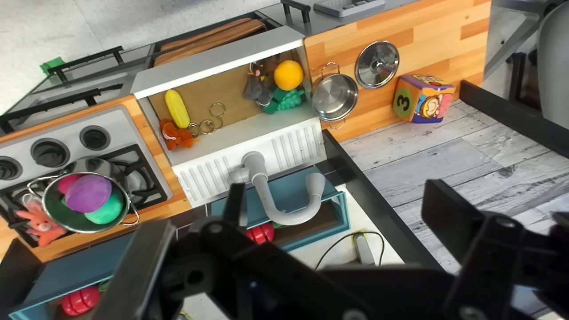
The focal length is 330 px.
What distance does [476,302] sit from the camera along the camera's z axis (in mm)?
74

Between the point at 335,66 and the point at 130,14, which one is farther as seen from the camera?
the point at 130,14

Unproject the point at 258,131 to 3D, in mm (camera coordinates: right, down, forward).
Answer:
(-53, -61, 668)

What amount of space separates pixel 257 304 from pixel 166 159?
0.560 m

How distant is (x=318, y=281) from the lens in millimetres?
80

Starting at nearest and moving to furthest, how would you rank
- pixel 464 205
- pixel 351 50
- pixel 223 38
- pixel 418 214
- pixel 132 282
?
1. pixel 132 282
2. pixel 464 205
3. pixel 418 214
4. pixel 351 50
5. pixel 223 38

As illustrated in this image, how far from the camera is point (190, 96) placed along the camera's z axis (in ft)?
2.173

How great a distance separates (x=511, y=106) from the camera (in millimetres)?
610

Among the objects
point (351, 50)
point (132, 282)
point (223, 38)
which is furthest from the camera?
point (223, 38)

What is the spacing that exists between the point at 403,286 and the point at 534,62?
146.6cm

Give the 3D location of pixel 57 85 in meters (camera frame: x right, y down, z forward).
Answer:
(-0.547, -0.184, 0.788)

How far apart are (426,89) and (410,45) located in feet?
0.332

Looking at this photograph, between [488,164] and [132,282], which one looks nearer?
[132,282]

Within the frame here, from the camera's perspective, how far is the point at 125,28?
93.9 cm

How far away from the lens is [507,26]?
1.145 metres

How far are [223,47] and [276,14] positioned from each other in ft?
0.854

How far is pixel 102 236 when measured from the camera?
66.7cm

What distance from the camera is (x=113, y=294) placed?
0.267 feet

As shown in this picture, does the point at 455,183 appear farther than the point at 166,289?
Yes

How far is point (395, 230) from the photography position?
18.96 inches

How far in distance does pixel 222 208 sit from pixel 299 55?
0.328 m

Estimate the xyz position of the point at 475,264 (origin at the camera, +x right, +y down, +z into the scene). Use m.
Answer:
(0.053, 0.028, 0.090)

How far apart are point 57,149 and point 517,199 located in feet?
2.406
